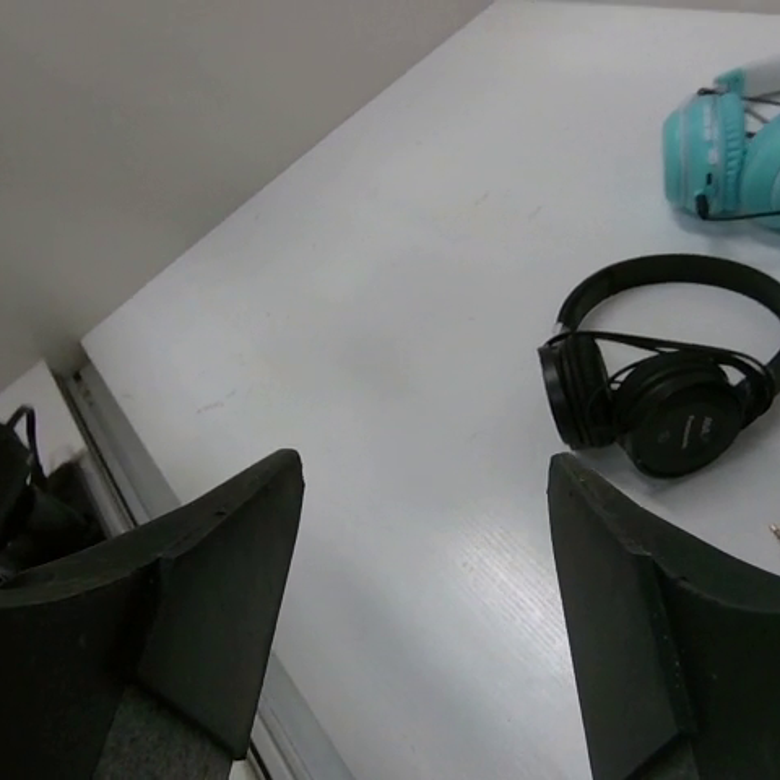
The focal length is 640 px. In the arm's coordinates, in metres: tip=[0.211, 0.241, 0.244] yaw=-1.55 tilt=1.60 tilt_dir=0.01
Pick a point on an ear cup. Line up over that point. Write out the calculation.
Ear cup: pixel (680, 410)
Where the gripper would land: (611, 715)
Error right in the picture ≈ 0.068 m
Error up in the picture ≈ 0.125 m
Picture right, in the arm's axes = (cos(yaw), sin(yaw)) = (cos(-1.55), sin(-1.55)) = (0.021, -1.000)
Picture up, in the arm's axes = (-sin(yaw), cos(yaw)) = (1.000, 0.021)
Move = error right × picture right + error up × picture up = 0.068 × (0.021, -1.000) + 0.125 × (1.000, 0.021) = (0.126, -0.065) m
Target = tip + move = (0.211, 0.241) + (0.126, -0.065) = (0.337, 0.176) m
Distance to move = √(0.126² + (-0.065)²) = 0.142 m
Already lined up (within 0.02 m)? 0.142 ≥ 0.02, so no
